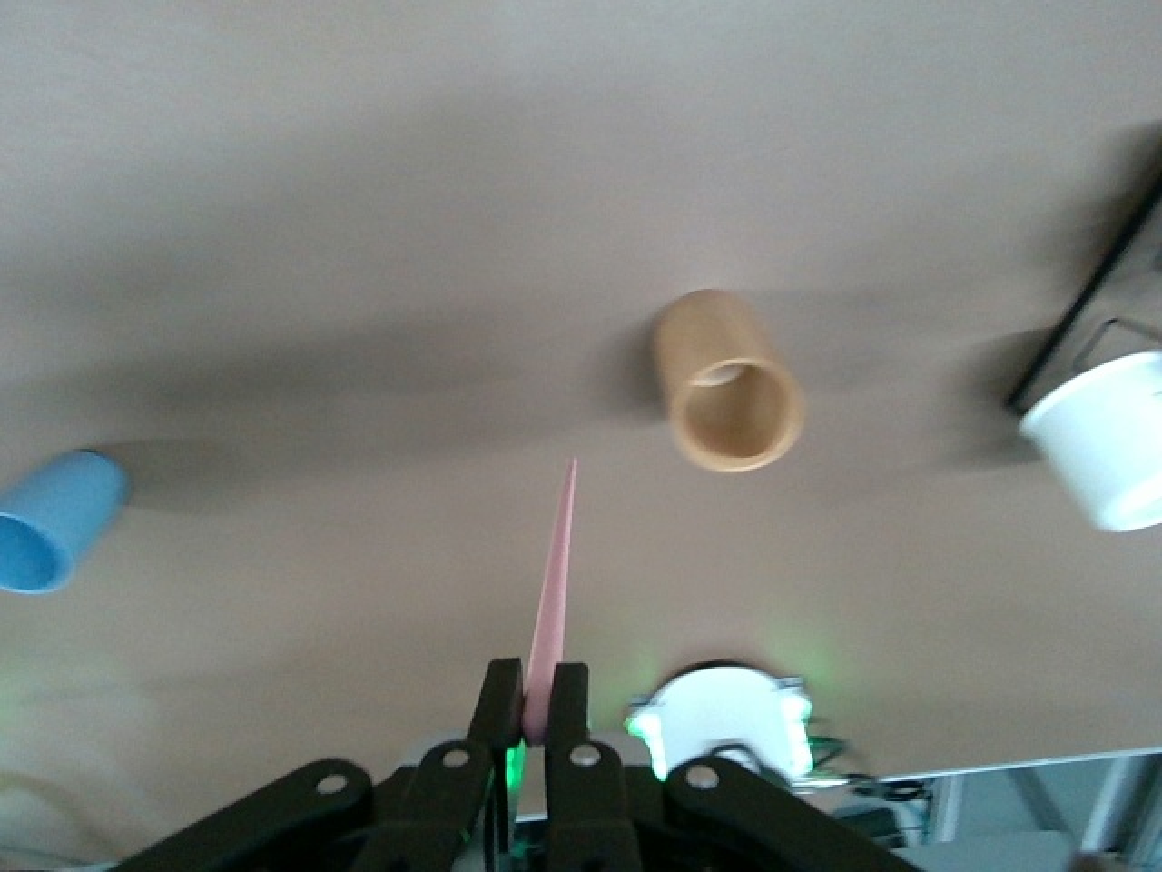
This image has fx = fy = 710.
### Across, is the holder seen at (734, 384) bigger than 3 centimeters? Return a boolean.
true

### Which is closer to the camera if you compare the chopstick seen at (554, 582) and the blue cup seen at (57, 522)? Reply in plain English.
Of the chopstick seen at (554, 582) and the blue cup seen at (57, 522), the one in front from the camera's view is the chopstick.

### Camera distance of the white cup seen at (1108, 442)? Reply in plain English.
The range from the camera to the white cup seen at (1108, 442) is 44.2 centimeters.

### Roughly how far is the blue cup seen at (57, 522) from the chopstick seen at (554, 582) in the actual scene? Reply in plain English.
Measured in 3D, the distance from the blue cup seen at (57, 522) to the chopstick seen at (554, 582) is 48.1 centimeters.

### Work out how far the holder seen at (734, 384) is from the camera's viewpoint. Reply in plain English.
Looking through the camera, the holder seen at (734, 384) is about 53.6 centimeters away.

